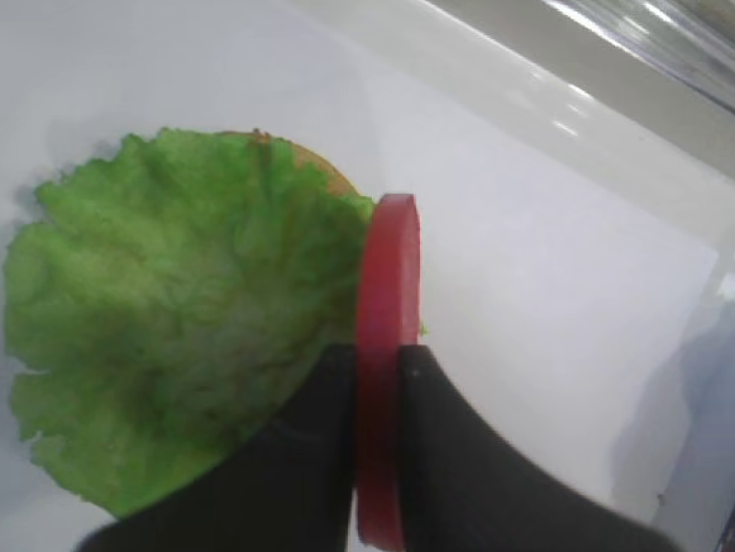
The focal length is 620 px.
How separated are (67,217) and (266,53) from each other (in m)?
0.080

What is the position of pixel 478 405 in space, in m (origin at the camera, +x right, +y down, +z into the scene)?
(0.041, 0.048, 0.227)

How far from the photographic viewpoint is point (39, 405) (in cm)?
17.4

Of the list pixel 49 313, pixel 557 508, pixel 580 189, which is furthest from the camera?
pixel 580 189

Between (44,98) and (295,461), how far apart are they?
16.1 cm

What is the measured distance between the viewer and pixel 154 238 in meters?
0.177

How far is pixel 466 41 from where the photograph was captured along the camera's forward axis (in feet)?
0.706

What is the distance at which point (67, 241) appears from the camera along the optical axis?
17.2 cm

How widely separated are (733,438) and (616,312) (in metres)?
0.063

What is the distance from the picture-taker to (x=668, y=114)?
223 mm

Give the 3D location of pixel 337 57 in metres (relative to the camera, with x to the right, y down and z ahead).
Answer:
(-0.010, -0.073, 0.206)

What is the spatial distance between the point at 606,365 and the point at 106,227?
0.597ft

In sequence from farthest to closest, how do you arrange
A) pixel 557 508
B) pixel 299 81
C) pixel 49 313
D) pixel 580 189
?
pixel 580 189
pixel 299 81
pixel 49 313
pixel 557 508

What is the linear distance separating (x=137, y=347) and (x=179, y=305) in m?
0.016

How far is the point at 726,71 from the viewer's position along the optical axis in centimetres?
20.6

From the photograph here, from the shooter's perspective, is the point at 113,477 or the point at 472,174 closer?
the point at 113,477

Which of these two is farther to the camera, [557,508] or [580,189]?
[580,189]

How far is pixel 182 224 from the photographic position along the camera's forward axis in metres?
0.178

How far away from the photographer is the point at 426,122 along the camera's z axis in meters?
0.214

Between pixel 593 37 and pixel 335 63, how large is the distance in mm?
85

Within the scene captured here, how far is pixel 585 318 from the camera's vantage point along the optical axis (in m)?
0.233

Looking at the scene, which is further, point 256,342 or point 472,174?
point 472,174

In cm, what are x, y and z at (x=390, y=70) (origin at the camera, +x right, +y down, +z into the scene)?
(0.8, -7.0, 21.0)
